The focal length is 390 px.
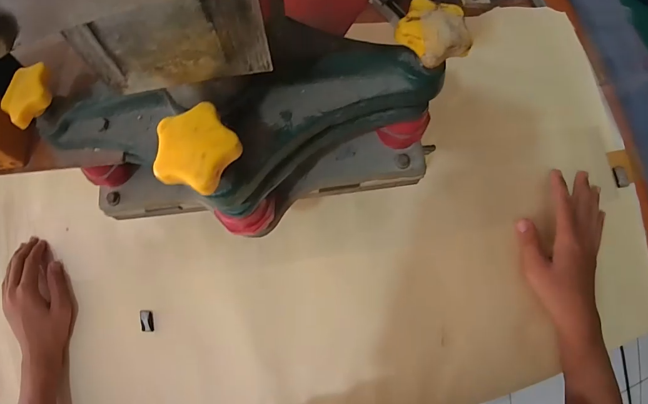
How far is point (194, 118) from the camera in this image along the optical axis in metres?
0.144

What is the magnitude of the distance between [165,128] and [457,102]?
373mm

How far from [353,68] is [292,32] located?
0.043 metres

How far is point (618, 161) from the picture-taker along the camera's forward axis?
15.69 inches

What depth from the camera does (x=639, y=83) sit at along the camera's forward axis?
41.8 centimetres

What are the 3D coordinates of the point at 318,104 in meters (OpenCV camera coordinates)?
(-0.003, -0.050, 0.193)

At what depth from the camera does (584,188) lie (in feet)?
1.199

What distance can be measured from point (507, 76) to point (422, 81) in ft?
0.999

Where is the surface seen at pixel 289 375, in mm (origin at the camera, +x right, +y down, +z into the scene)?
(-35, 170, 352)

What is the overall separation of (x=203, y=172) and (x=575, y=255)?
357 mm

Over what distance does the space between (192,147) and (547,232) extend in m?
0.367

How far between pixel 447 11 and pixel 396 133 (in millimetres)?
103

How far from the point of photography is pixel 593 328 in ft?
1.047

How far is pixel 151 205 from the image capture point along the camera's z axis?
27.9cm

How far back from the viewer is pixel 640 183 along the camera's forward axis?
38.8cm

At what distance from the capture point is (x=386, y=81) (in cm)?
19.6

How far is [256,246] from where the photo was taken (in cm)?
38.2

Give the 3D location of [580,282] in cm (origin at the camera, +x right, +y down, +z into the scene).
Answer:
(25.5, 8.8, 32.4)
